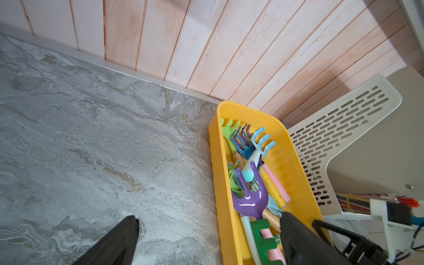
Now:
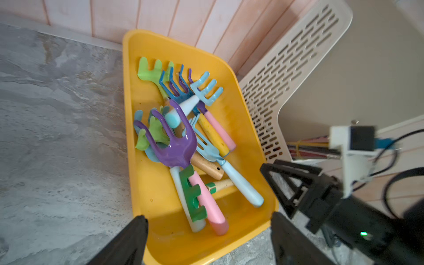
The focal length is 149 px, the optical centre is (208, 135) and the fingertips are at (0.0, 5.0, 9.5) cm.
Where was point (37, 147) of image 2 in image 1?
[160, 164]
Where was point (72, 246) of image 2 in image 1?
[177, 241]
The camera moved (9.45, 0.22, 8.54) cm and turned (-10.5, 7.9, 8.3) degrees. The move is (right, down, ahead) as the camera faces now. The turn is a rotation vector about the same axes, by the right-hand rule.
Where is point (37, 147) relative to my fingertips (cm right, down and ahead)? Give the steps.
Same point in image 1: (160, 164)
Lens distortion: small
With the camera's turn undone = (160, 164) rotated by (10.5, -7.9, -8.3) degrees = (141, 145)
Shift in x = 141 - 37 = 104 px
Pixels from centre = 141 - 208 = -67 px
Depth = (focal length * move right - pixels from centre * move ahead) / shift = (149 * 9.45 - (-67) * 8.54) / 104 = (1408.05 - (-572.18)) / 104 = 1980.23 / 104 = 19.0 cm
Right of the camera: about -21.9 cm
Down from the camera: about 1.4 cm
Offset = (right, down, depth) - fingertips = (-21.9, 1.4, 19.0) - (0.0, 5.0, 9.5) = (-21.9, -3.6, 9.5) cm
If I closed now, would that point be between the fingertips? no
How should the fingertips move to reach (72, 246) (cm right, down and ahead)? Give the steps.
Same point in image 1: (177, 241)
Lens distortion: small
With the camera's turn undone = (177, 241) rotated by (10.5, -7.9, -8.3) degrees = (172, 211)
Shift in x = 172 - 72 = 100 px
Pixels from centre = 172 - 208 = -36 px
Depth = (focal length * move right - pixels from centre * move ahead) / shift = (149 * 9.45 - (-36) * 8.54) / 100 = (1408.05 - (-307.44)) / 100 = 1715.49 / 100 = 17.2 cm
Right of the camera: about -15.8 cm
Down from the camera: about 12.1 cm
Offset = (right, down, depth) - fingertips = (-15.8, 12.1, 17.2) - (0.0, 5.0, 9.5) = (-15.8, 7.1, 7.7) cm
If I closed now, would that point be between the fingertips? no
